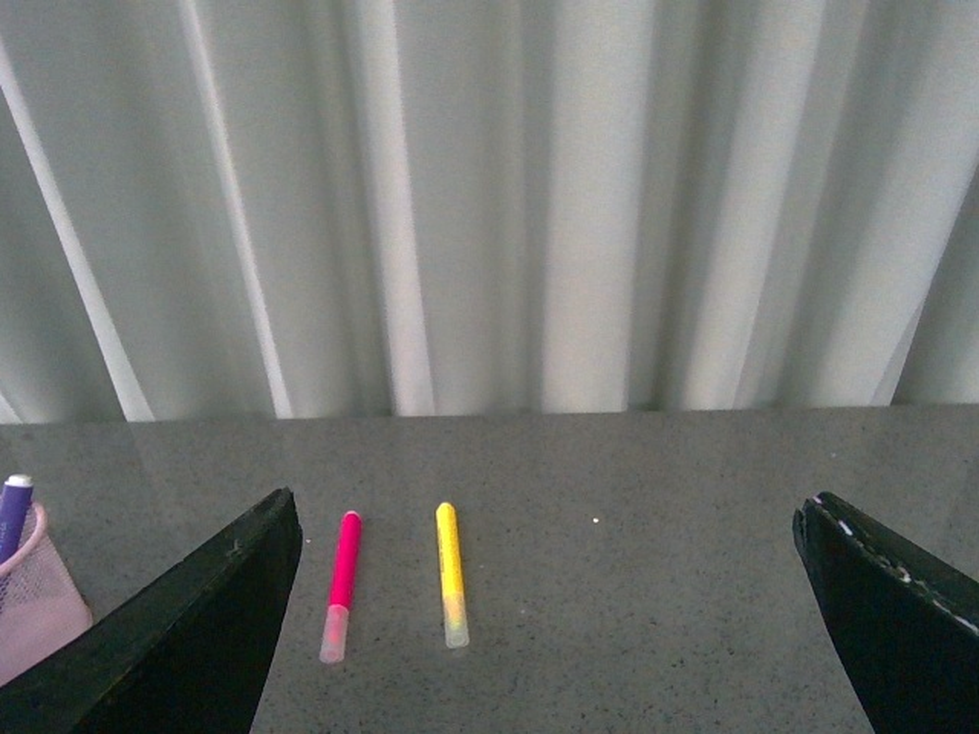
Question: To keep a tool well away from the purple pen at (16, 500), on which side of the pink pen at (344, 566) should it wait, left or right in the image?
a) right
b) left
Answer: a) right

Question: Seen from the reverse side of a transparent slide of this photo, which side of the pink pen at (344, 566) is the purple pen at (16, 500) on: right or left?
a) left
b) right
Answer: b) right

